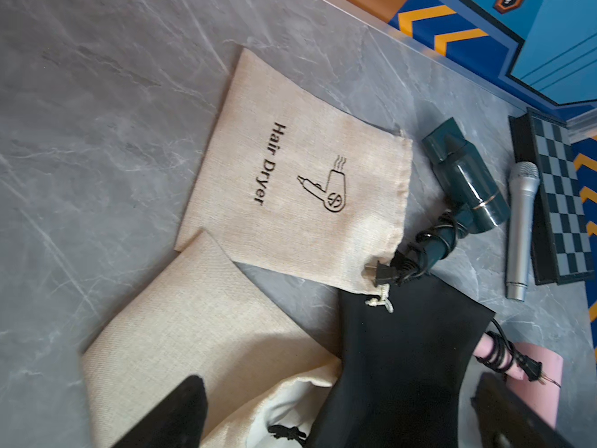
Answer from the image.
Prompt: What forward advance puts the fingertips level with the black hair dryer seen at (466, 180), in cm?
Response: 34.0

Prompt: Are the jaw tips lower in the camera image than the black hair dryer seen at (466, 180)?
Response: yes

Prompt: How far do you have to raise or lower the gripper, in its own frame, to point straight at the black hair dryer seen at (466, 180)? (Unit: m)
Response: down by 0.056

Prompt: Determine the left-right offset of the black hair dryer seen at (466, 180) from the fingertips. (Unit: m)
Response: right by 0.175

